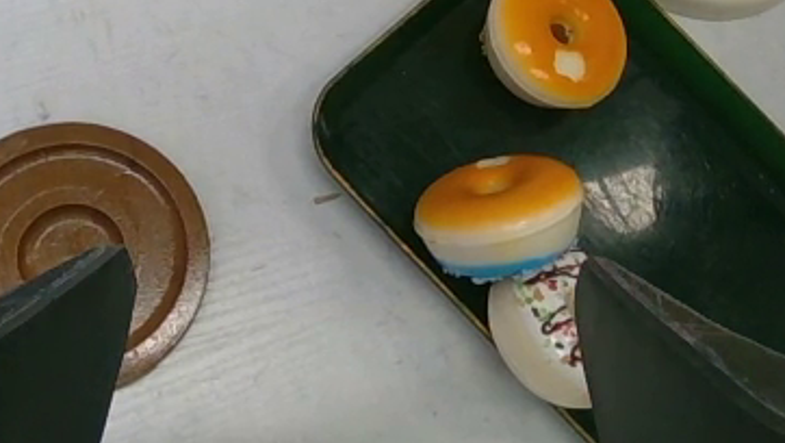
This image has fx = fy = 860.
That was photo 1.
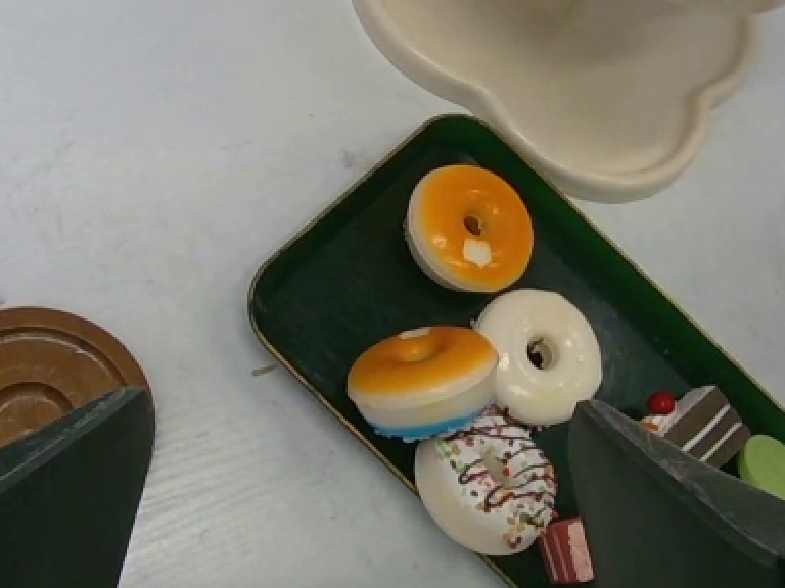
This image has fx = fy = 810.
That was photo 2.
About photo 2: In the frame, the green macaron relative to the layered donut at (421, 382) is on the right.
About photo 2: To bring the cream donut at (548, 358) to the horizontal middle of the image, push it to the left.
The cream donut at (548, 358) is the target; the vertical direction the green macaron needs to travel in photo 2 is up.
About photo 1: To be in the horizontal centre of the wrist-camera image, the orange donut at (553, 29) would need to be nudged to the left.
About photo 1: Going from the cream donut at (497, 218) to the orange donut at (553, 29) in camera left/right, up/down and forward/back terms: 35 mm right, 82 mm up and 64 mm forward.
